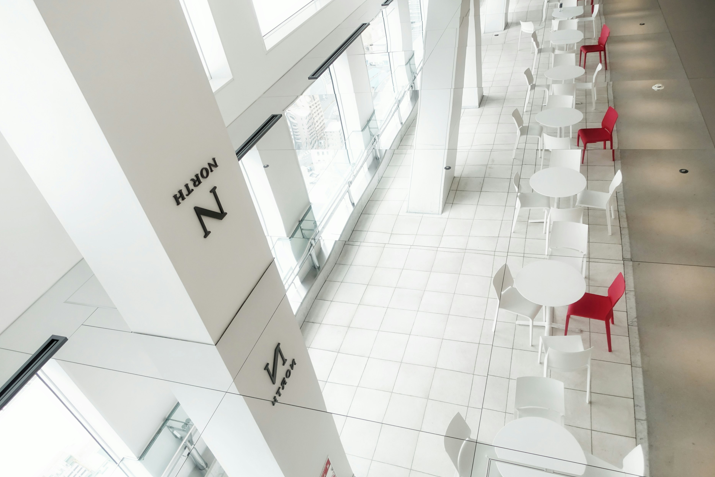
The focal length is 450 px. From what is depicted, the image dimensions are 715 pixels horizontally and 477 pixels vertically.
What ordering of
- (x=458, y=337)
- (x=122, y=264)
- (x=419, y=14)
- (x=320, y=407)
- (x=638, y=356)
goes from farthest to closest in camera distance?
(x=419, y=14)
(x=458, y=337)
(x=320, y=407)
(x=638, y=356)
(x=122, y=264)

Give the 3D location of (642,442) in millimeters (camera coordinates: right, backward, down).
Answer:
(1885, -2961, 1351)

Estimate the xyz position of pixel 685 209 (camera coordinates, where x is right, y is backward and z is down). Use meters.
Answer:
(2.94, -4.02, -0.26)

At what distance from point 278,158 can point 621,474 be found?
4.98 meters

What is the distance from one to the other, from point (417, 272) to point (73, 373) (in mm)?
5283

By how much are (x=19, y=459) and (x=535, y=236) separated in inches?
174

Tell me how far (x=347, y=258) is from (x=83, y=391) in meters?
5.25

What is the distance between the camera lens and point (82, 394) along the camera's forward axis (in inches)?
114

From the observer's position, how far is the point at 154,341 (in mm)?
2981

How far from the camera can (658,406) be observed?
3.26 m

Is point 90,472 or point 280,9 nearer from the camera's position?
point 90,472

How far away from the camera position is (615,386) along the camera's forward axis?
368cm

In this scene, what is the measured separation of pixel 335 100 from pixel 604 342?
486cm

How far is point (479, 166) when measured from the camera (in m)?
6.31

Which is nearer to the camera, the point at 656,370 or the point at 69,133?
the point at 69,133

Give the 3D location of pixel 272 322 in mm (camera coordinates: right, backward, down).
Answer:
(-672, -3581, 669)

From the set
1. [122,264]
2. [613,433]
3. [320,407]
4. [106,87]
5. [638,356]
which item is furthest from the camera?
[320,407]

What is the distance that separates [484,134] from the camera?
740 centimetres

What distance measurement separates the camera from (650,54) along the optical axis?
19.6 ft

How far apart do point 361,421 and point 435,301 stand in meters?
4.00

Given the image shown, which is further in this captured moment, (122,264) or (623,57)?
(623,57)

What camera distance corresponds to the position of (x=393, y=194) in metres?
9.03

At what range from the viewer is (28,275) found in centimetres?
305
